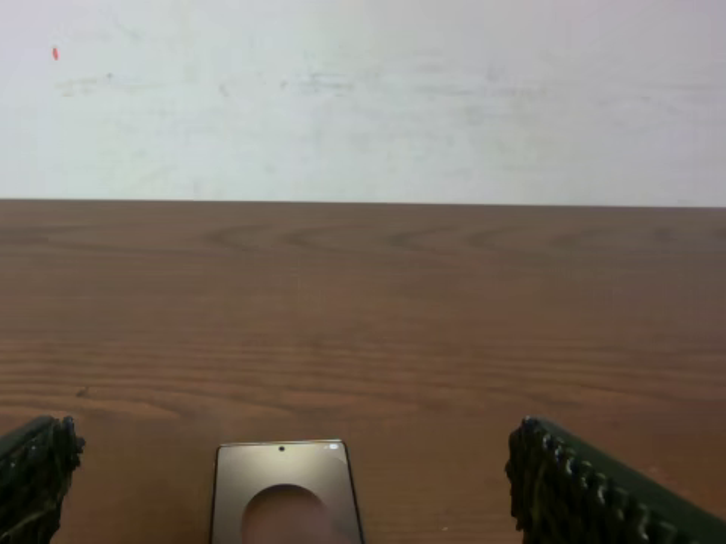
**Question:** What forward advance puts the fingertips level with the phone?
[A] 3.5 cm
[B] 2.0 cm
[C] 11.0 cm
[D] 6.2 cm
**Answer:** C

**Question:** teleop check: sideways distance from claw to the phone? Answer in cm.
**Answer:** left: 0.4 cm

